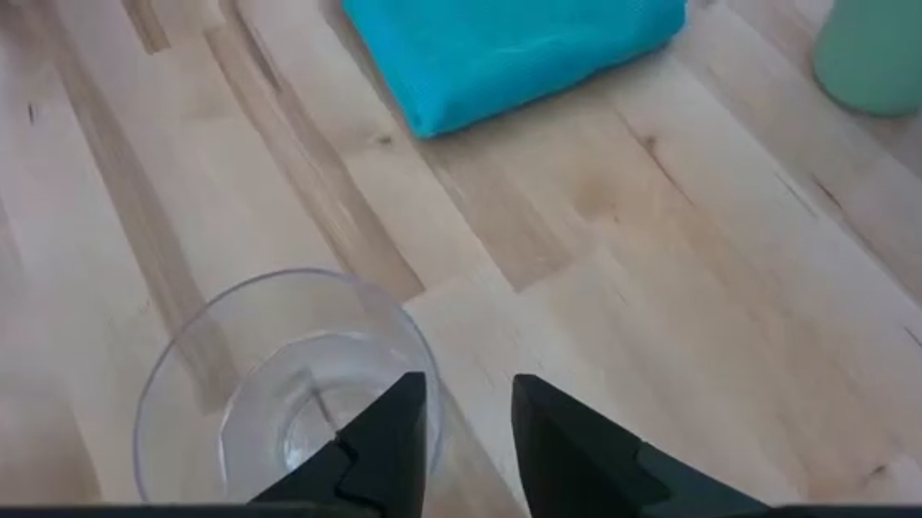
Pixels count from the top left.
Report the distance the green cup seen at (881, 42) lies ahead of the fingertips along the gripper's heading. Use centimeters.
15.0 centimeters more.
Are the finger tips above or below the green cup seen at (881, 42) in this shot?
The finger tips appear below the green cup seen at (881, 42) in the shot.
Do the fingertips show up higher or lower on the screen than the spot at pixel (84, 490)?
In the photo, the fingertips appear higher than the spot at pixel (84, 490).
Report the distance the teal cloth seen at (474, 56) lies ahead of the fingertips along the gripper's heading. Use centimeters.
17.0 centimeters more.
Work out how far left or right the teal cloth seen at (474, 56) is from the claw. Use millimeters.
Roughly 13 millimeters to the right.
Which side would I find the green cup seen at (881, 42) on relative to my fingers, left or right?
I'd say right.
